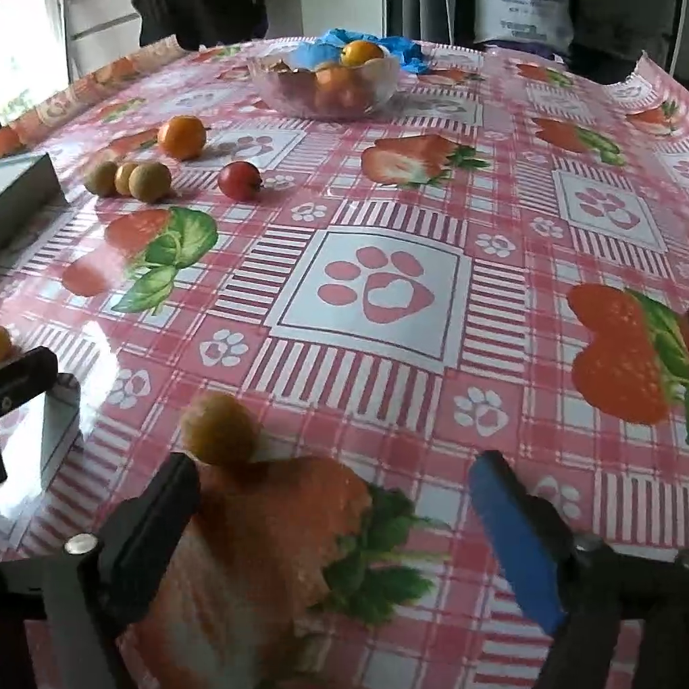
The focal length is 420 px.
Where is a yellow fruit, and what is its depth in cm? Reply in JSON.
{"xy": [217, 425], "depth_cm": 11.3}
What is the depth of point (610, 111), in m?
0.342
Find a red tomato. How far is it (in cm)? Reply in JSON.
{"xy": [240, 182], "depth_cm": 20.8}
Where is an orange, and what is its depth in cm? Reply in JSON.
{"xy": [183, 136], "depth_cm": 24.5}
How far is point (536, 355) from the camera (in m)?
0.144
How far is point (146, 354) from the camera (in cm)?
15.5
